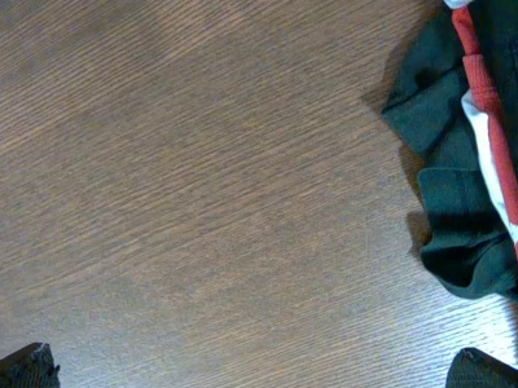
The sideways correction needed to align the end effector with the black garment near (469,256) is 12 centimeters to the right.
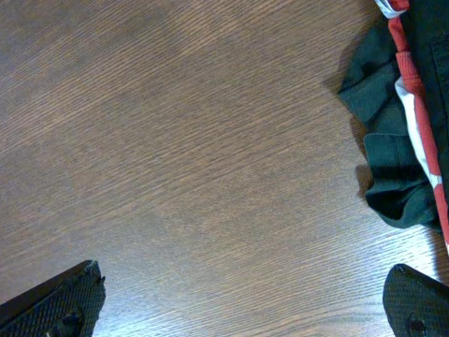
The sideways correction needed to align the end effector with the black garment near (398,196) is 12 centimeters to the right.
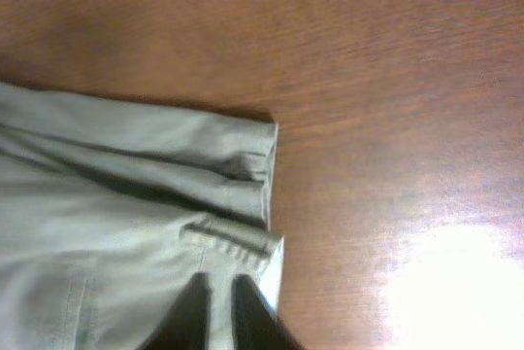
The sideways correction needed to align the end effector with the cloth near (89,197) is 9 centimeters to the left.
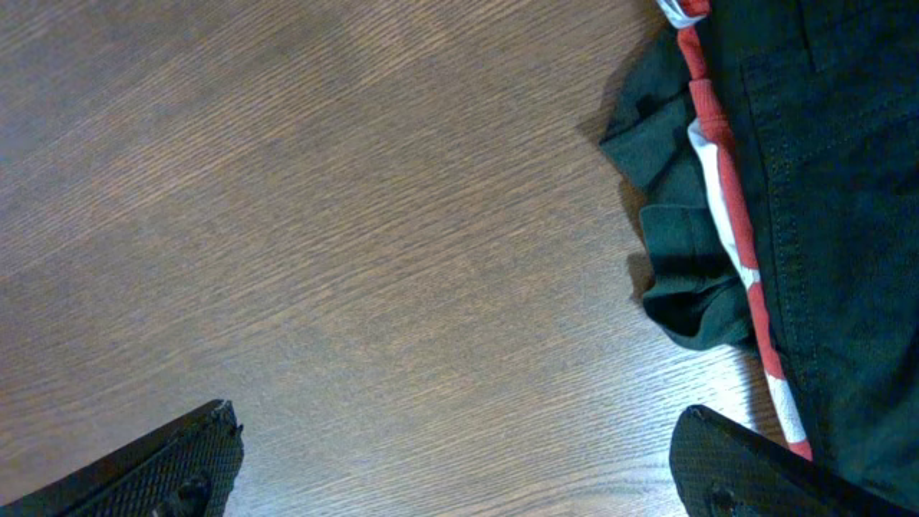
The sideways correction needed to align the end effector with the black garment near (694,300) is 12 centimeters to the right.
